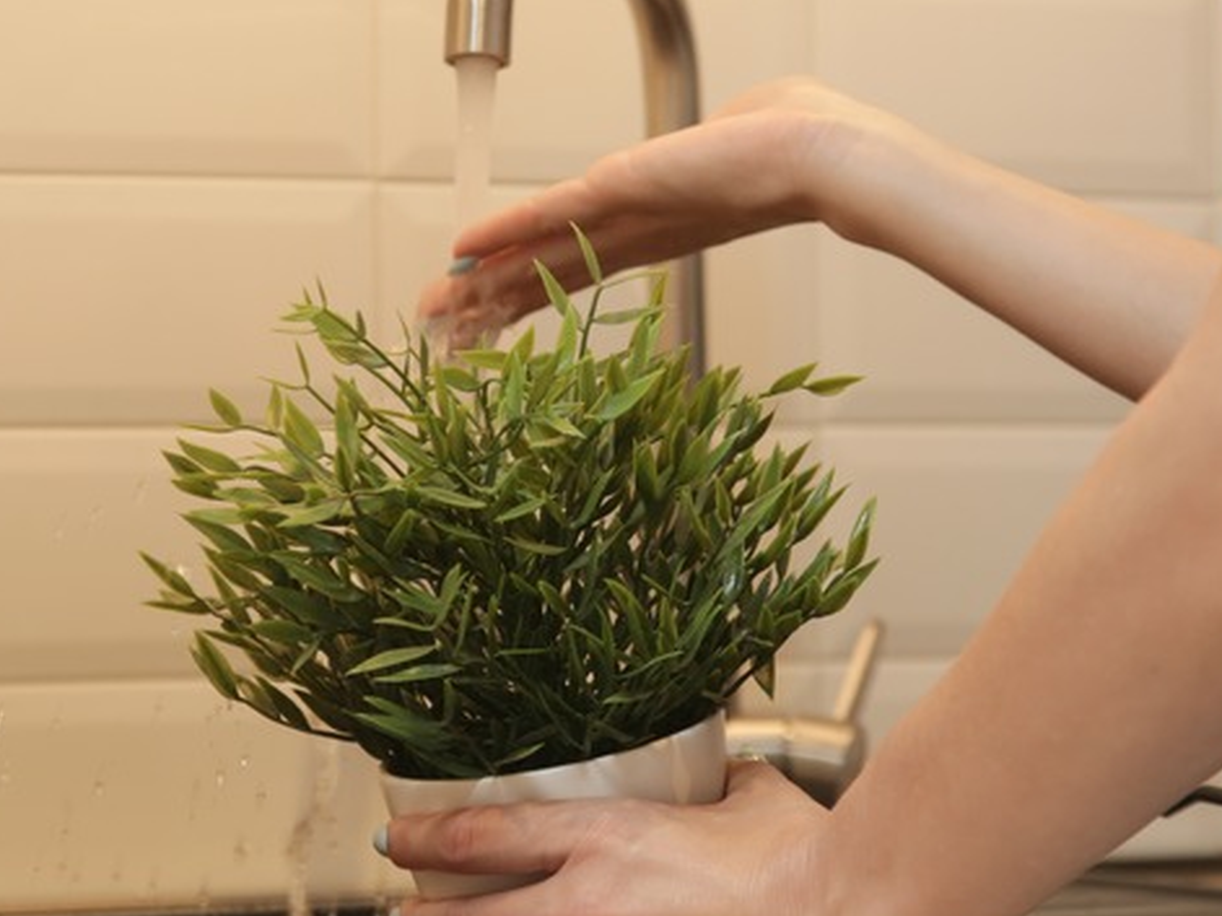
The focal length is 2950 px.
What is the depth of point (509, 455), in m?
0.815
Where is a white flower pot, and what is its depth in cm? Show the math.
Position in the image: (579, 779)
Opposite edges: (393, 813), (725, 753)
Size in the image = √((725 - 393)² + (813 - 753)²) = 337 px
Physical size ≈ 9.6 cm
Distance from the camera = focal length × physical size / size in the image = 2950 × 9.6 / 337 = 84.0 cm
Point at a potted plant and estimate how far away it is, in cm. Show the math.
Position in the image: (507, 548)
Opposite edges: (143, 559), (865, 543)
Size in the image = √((865 - 143)² + (559 - 543)²) = 722 px
Physical size ≈ 20.3 cm
Distance from the camera = focal length × physical size / size in the image = 2950 × 20.3 / 722 = 82.9 cm
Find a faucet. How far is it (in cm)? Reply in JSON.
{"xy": [652, 19], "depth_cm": 131.8}
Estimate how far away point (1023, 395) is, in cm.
146.7
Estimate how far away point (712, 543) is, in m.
0.828
